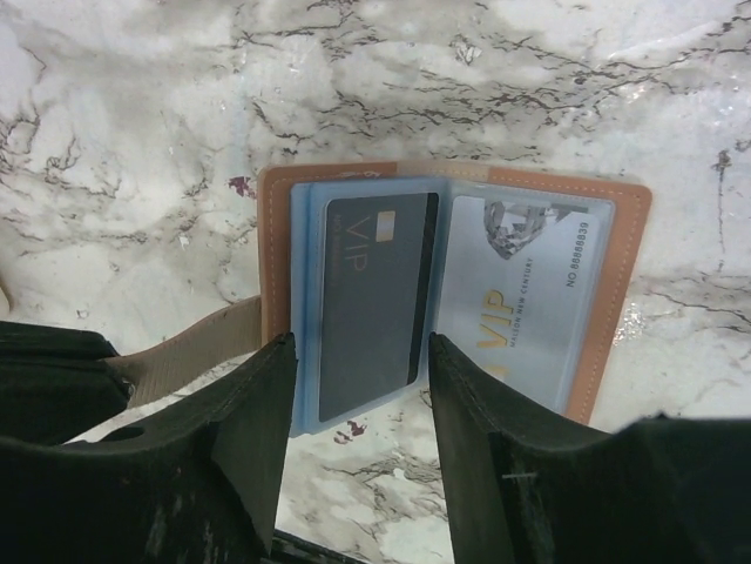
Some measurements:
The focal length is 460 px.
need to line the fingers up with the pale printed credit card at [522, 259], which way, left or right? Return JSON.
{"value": "right"}
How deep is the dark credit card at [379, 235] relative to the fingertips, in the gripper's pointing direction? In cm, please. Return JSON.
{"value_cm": 3.8}
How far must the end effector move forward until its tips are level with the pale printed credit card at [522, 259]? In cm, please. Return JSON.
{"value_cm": 3.9}
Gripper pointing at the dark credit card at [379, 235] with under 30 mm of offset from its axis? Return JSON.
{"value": true}
